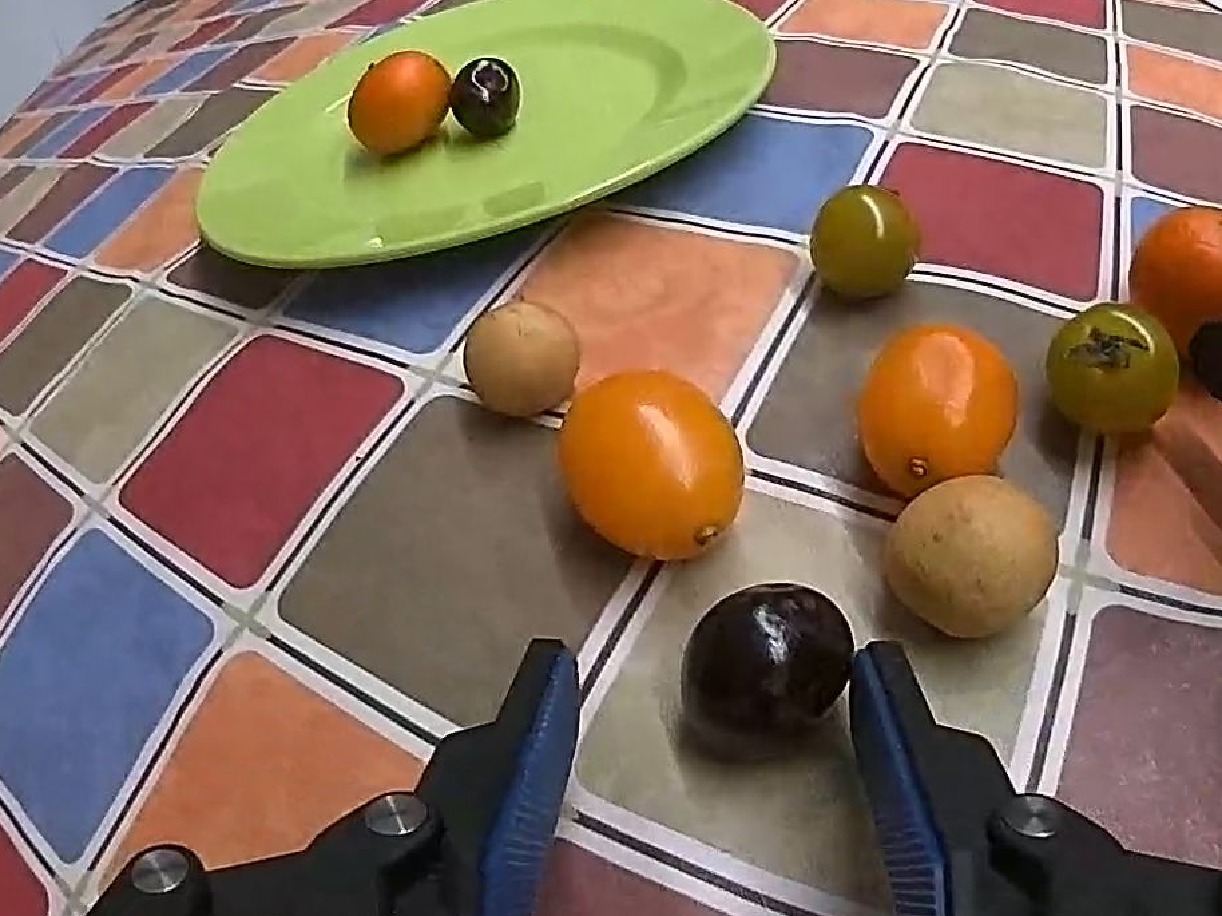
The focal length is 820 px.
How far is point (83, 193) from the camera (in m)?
0.333
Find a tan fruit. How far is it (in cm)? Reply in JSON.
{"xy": [971, 555], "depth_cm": 12.5}
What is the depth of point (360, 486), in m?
0.175
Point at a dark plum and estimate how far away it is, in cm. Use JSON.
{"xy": [766, 671], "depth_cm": 11.7}
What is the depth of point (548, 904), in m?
0.114
